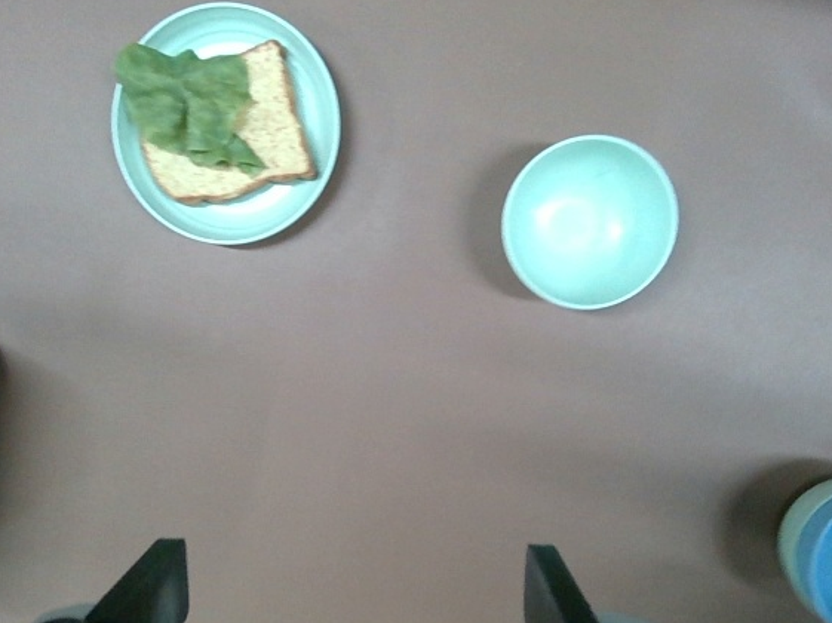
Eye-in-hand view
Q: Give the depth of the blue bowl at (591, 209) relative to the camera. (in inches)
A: 19.3in
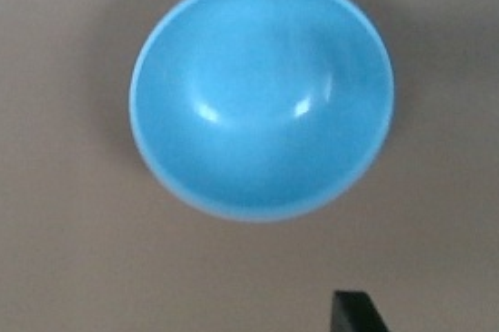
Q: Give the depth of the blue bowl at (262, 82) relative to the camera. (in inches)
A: 15.8in
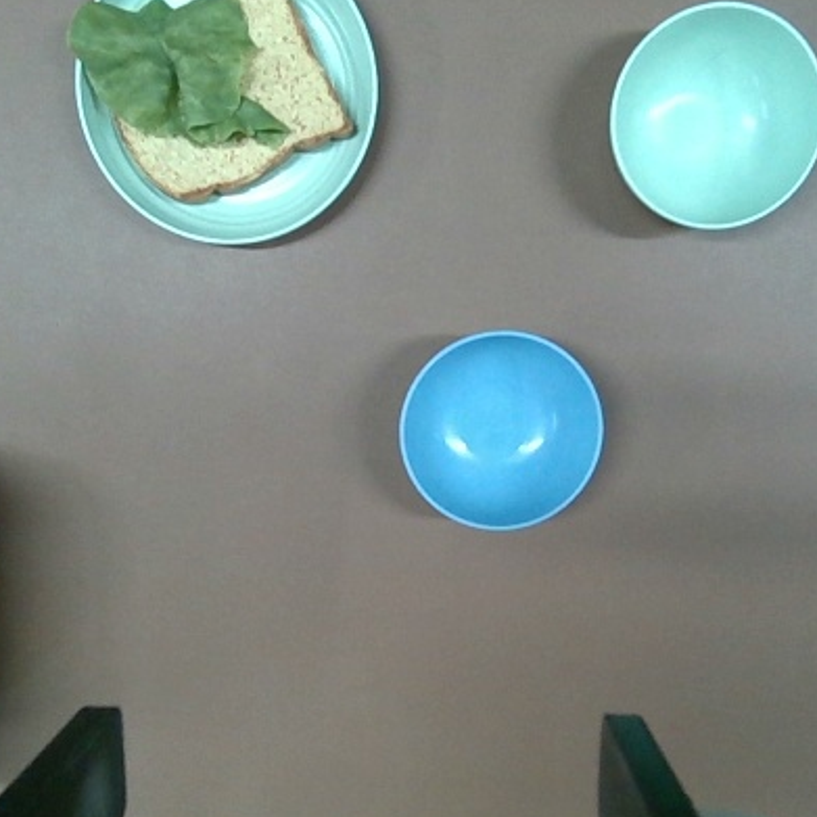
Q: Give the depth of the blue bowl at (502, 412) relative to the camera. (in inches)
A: 22.7in
